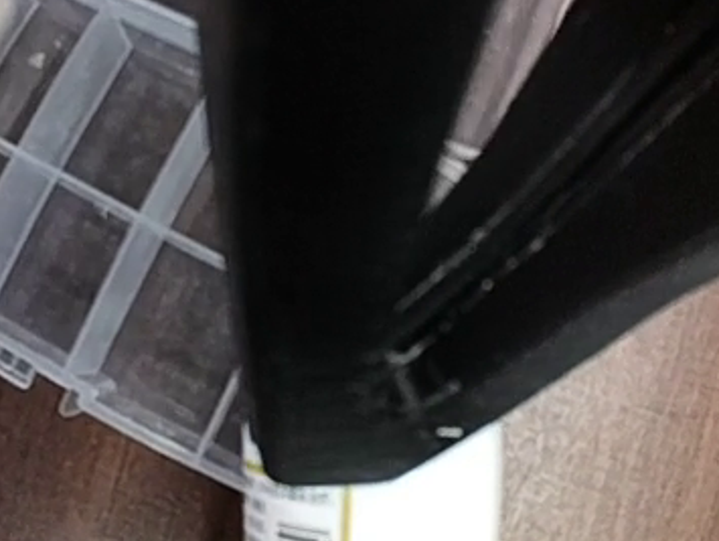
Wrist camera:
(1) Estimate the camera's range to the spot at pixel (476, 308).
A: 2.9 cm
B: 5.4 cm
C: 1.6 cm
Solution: B
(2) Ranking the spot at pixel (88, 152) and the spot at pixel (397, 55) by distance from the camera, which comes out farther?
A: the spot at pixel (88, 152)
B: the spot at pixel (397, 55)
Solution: A
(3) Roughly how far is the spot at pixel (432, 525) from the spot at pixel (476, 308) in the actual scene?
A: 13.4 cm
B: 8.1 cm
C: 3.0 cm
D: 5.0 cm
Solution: C
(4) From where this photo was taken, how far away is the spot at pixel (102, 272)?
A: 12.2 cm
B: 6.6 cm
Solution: A
